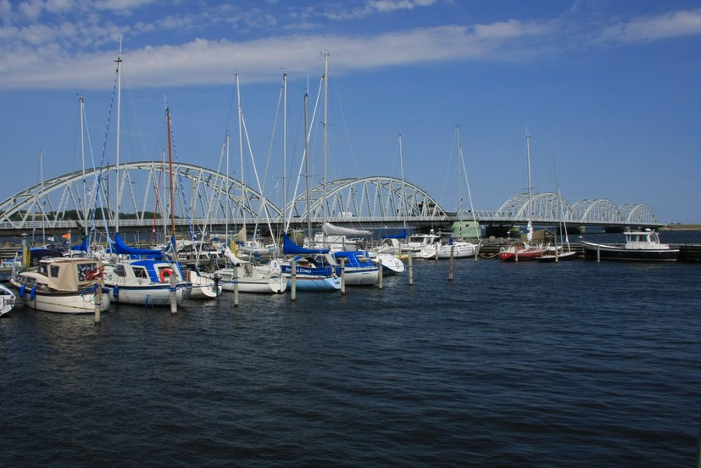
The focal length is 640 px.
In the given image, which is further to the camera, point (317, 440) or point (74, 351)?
point (74, 351)

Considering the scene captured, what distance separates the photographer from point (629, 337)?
28878mm

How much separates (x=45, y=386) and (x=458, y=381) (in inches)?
534

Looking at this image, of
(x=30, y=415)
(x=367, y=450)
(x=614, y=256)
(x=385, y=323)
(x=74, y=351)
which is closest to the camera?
(x=367, y=450)

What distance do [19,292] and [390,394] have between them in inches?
1385

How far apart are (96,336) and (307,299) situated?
50.9 feet

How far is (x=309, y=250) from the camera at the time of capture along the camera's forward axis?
47.7 metres

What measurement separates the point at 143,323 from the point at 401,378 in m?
16.5

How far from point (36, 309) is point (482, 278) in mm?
38197

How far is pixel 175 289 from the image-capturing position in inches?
1380

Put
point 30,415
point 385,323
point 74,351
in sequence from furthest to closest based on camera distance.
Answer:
point 385,323 → point 74,351 → point 30,415

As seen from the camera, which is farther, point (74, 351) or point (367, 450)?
point (74, 351)

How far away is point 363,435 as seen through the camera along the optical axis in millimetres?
15961

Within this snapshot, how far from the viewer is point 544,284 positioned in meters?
53.4

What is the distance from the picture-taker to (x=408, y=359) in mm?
24556

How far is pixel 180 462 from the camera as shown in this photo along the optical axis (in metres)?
14.4

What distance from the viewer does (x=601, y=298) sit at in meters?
43.1

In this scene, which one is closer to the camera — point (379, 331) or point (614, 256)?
point (379, 331)

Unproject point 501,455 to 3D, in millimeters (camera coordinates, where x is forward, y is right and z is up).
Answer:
(14635, 3423, -5037)

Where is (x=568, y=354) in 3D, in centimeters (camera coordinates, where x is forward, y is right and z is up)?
(2509, 846, -470)

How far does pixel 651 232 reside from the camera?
76818 millimetres

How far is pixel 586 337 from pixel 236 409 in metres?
17.4

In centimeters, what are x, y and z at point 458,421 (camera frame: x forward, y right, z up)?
(1696, 286, -495)
